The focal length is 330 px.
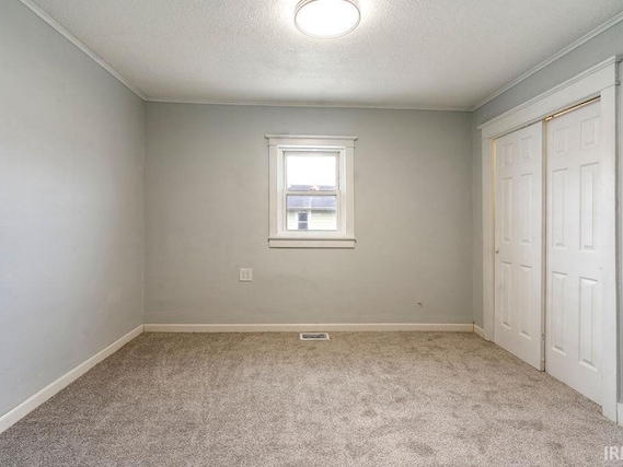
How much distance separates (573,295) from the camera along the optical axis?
2.42 metres

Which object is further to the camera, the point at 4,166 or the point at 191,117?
the point at 191,117

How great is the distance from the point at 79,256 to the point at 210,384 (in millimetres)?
1350

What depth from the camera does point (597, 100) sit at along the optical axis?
7.24 feet

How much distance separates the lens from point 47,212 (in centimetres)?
212

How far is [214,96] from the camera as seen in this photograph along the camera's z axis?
3.38 meters

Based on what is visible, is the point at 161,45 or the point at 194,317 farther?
the point at 194,317

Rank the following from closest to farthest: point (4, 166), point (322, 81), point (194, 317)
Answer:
point (4, 166), point (322, 81), point (194, 317)

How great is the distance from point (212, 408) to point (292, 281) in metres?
1.70

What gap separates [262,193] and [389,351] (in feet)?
6.64

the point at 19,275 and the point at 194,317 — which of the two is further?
the point at 194,317

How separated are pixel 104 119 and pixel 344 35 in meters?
2.04

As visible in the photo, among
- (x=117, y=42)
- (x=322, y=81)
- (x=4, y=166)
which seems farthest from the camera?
(x=322, y=81)

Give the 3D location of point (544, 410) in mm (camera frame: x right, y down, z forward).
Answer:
(1448, 1103, 2098)

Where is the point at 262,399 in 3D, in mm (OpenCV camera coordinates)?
(-326, 1097, 2196)

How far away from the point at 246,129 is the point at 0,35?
6.70 ft

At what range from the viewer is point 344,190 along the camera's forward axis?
365 centimetres

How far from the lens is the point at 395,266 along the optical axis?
367 centimetres

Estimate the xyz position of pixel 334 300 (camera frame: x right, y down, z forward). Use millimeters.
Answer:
(248, 729, 3645)

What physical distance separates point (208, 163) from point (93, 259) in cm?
147

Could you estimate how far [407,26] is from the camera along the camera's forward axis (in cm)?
217

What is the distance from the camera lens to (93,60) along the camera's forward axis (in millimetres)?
2566

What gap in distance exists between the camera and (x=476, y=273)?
3.62 m
